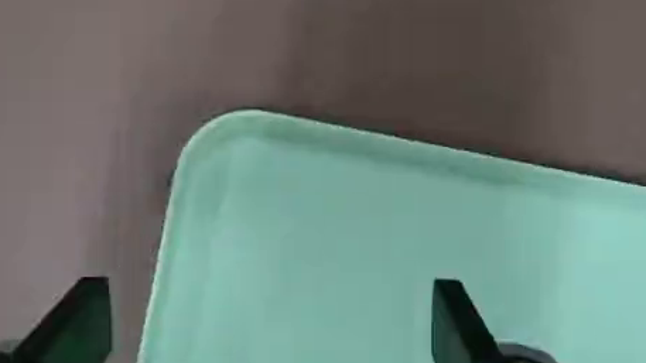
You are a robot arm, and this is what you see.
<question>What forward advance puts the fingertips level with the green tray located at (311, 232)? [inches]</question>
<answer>3.7 inches</answer>
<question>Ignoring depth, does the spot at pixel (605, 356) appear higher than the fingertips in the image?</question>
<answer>no</answer>
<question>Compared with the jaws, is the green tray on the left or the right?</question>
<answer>right</answer>
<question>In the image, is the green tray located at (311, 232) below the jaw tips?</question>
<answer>no</answer>
